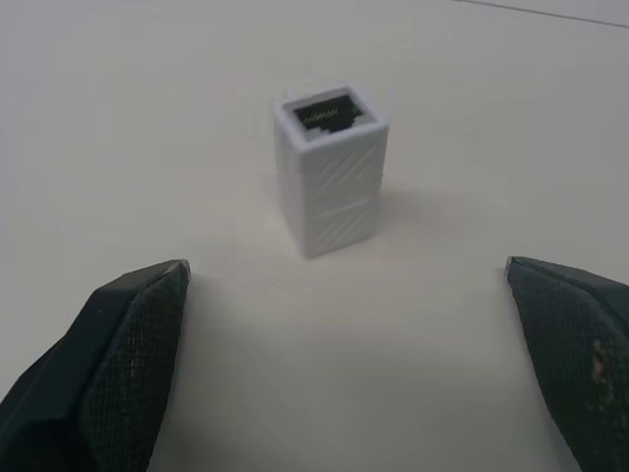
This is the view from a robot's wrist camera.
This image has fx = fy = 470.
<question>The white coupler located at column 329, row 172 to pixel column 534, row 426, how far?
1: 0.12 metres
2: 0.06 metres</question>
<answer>2</answer>
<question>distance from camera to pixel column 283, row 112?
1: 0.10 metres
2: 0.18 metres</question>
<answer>1</answer>
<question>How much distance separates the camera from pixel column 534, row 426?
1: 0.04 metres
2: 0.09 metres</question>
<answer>2</answer>
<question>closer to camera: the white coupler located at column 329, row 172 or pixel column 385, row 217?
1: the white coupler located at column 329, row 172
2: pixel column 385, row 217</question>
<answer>1</answer>
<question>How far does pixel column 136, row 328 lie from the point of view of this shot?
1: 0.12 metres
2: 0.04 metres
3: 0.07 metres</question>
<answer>3</answer>
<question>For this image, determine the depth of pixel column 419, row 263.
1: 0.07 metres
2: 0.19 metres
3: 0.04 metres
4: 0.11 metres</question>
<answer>4</answer>
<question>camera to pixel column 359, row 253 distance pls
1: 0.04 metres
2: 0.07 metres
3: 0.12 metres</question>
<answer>3</answer>
